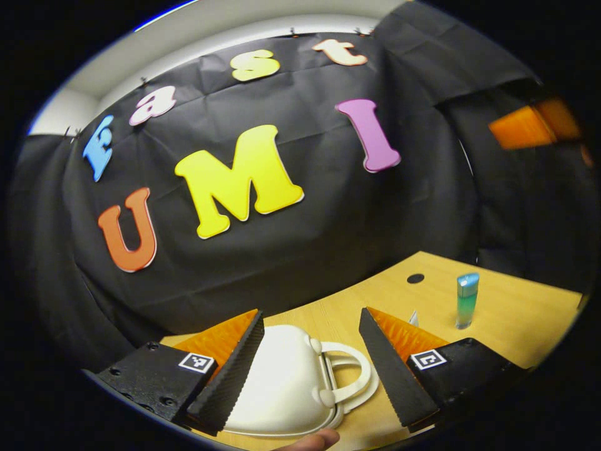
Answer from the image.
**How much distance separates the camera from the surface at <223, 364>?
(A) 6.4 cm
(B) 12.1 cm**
(A) 6.4 cm

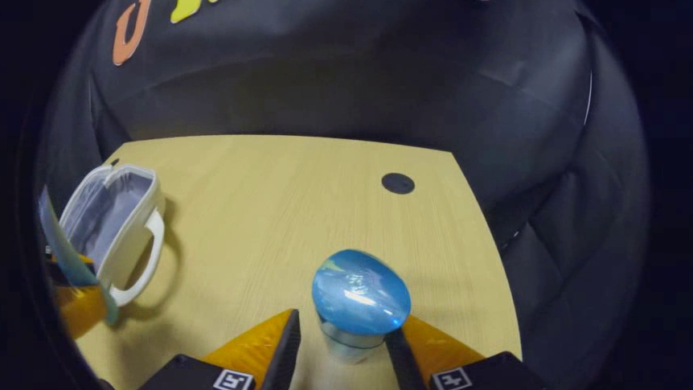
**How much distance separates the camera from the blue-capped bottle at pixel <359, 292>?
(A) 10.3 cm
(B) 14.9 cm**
(A) 10.3 cm

